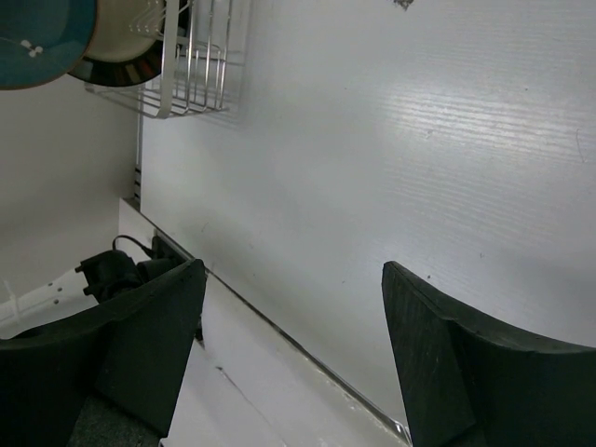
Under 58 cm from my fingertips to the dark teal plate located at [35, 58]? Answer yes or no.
Yes.
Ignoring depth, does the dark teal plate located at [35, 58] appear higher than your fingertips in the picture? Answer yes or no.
Yes.
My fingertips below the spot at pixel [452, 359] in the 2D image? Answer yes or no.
No.
